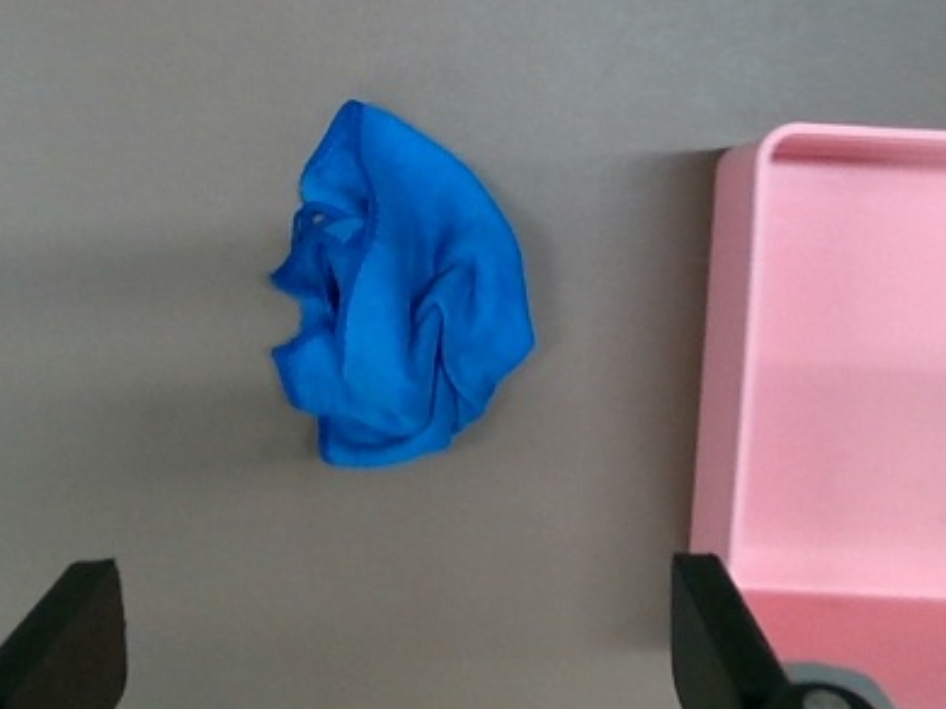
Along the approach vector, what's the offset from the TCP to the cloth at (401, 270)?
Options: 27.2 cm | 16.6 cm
27.2 cm
